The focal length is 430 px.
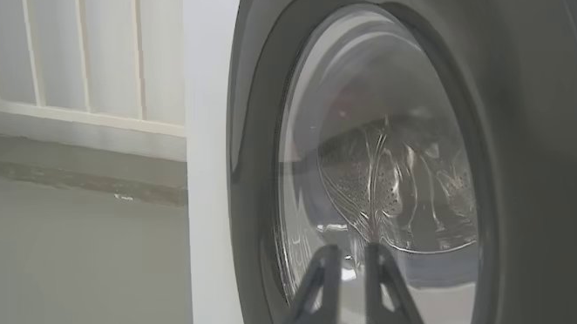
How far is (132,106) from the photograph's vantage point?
1311mm

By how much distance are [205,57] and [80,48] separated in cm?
94.0

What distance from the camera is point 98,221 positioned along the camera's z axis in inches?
51.50

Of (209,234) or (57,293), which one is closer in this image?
(209,234)

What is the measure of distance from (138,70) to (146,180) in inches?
13.06

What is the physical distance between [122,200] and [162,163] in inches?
6.68

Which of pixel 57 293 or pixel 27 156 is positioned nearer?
pixel 57 293

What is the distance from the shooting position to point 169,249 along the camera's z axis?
1.165 m

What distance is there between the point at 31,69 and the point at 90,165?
32.2 centimetres

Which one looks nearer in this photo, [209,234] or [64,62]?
[209,234]

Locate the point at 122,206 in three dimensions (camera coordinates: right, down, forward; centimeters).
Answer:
(-50.3, 14.3, 138.2)

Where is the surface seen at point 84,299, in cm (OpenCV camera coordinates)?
(-43.4, 29.7, 96.0)

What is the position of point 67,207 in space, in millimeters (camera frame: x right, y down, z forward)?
(-669, 145, 1395)

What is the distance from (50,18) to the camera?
129.2 centimetres

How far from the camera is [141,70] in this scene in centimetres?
124.5

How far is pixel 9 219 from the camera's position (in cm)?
129.7

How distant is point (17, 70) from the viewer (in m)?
1.368

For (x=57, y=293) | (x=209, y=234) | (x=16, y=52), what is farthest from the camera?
(x=16, y=52)

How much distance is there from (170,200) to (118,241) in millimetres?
219

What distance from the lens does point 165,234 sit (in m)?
1.244

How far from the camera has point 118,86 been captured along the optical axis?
1.303 m

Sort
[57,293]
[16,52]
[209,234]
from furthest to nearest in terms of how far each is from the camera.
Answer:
[16,52], [57,293], [209,234]

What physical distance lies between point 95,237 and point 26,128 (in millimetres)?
575
